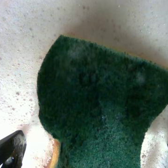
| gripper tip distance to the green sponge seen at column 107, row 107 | 1.0in |
